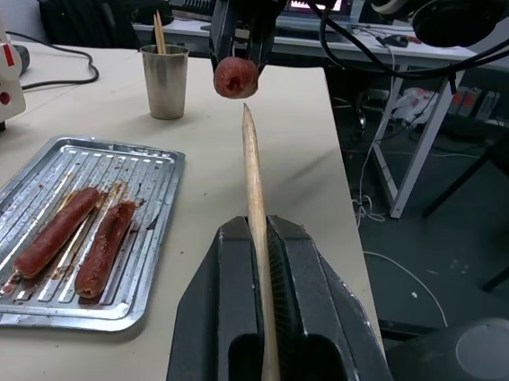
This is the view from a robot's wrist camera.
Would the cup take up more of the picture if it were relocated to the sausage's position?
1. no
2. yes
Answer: 2. yes
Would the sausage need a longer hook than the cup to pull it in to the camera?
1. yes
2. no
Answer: 2. no
